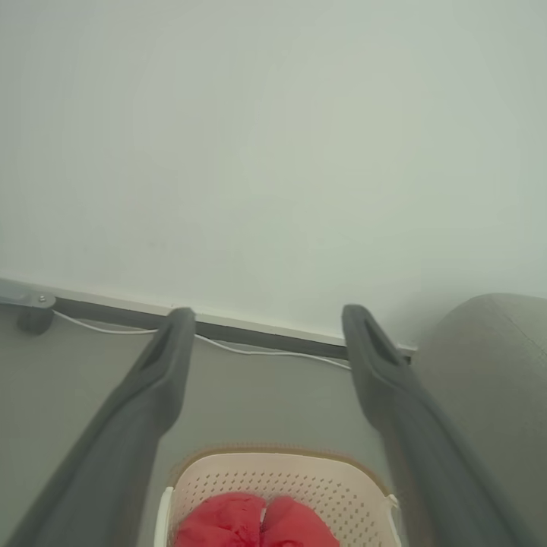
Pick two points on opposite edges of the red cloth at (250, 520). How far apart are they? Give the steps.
Real size ≈ 18.4 cm
Opposite edges: (184, 520), (320, 520)
Size in the image = 320 - 184 = 136 px
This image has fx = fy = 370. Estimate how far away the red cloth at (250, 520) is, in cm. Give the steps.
Distance from the camera = focal length × real size / size in the image = 370 × 18.4 / 136 = 50.1 cm
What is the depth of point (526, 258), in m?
0.814
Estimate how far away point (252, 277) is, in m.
0.782
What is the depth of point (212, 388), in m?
0.739
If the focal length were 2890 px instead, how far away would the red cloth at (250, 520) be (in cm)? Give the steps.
Distance from the camera = focal length × real size / size in the image = 2890 × 18.4 / 136 = 391.0 cm
